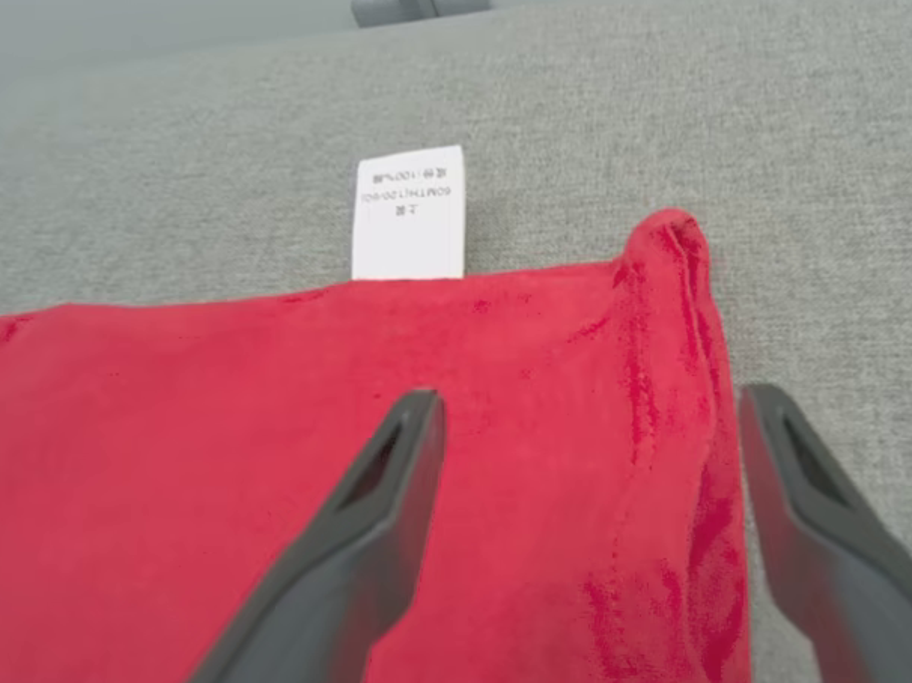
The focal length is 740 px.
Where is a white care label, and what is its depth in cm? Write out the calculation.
Location: (407, 223)
Edge pixels: (408, 152), (408, 277)
Size in the image = 277 - 152 = 125 px
Real size ~ 3.0 cm
Depth = focal length * real size / size in the image = 740 * 3.0 / 125 = 17.8 cm
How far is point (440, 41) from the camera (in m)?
0.256
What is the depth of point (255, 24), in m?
0.594
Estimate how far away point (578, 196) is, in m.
0.188
